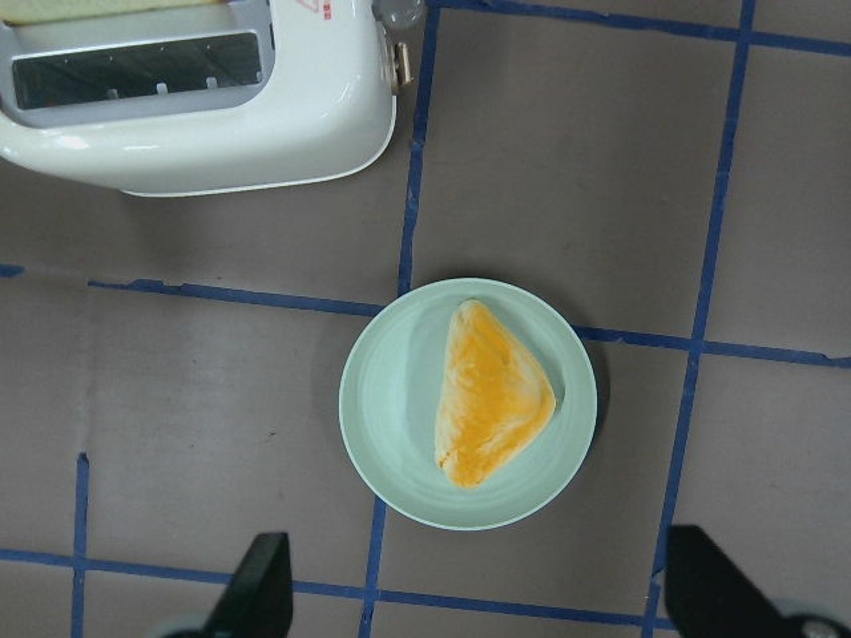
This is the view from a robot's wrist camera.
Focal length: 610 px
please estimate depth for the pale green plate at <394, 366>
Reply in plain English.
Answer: Roughly 48.8 cm.
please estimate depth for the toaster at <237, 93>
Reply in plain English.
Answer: Roughly 31.8 cm.
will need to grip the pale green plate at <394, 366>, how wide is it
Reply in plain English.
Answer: 20.1 cm
